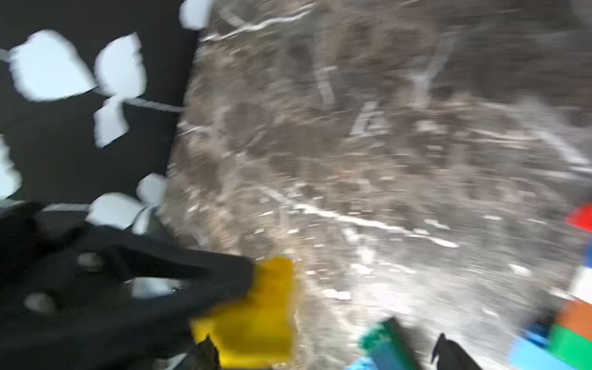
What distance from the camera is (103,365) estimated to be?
0.09 m

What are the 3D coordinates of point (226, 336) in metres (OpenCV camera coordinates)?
(-0.023, 0.047, 0.101)

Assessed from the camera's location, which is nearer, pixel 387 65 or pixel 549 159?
pixel 549 159

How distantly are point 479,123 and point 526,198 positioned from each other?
68 mm

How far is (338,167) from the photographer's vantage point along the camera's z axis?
34.0 centimetres

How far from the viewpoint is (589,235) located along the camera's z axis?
186mm

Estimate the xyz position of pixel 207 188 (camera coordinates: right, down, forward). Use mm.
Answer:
(-152, 6, 535)

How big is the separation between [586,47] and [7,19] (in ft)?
2.28

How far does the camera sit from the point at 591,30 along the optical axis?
192 mm

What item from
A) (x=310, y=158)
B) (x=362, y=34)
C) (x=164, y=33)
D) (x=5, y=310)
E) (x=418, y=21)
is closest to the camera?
(x=5, y=310)

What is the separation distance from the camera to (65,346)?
0.285 ft

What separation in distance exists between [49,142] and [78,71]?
0.12 metres

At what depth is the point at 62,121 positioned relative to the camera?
0.55 m

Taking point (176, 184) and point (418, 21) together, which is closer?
point (418, 21)

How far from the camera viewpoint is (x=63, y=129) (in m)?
0.56

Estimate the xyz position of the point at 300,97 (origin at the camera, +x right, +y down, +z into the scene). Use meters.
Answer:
(0.008, -0.107, 0.391)

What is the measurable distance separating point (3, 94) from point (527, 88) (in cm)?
69.1

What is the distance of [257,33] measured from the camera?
46.7 cm

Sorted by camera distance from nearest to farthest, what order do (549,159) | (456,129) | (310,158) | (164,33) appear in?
(549,159) < (456,129) < (310,158) < (164,33)

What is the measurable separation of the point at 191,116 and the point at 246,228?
26.5 cm

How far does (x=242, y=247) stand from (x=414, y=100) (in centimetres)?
31.2

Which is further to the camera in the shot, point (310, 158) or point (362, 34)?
point (310, 158)

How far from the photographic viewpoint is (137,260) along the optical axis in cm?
12.7
